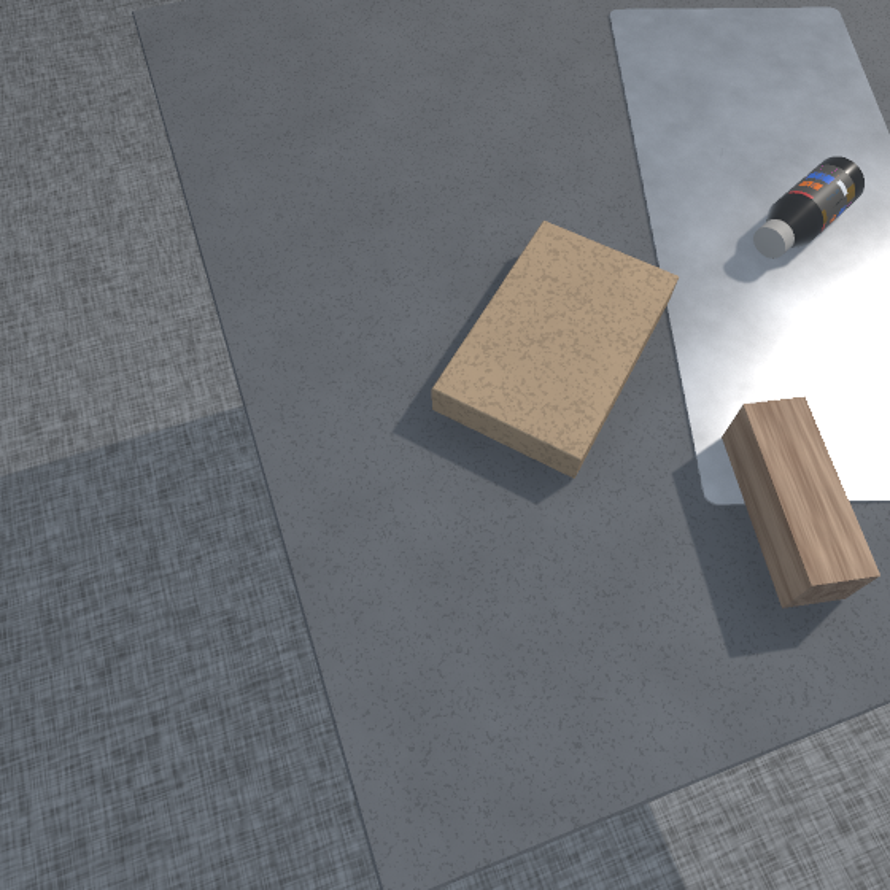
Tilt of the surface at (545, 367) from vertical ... 90°
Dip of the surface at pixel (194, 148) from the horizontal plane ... 0°
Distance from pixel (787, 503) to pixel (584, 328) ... 20 cm
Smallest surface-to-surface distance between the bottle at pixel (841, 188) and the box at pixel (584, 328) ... 9 cm
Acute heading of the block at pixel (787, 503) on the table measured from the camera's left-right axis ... 81°
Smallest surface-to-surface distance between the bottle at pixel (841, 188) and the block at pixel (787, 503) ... 16 cm
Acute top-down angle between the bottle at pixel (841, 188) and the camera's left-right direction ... 44°
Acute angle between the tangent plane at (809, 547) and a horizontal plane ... 0°
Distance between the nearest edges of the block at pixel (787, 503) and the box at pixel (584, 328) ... 8 cm
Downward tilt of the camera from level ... 62°
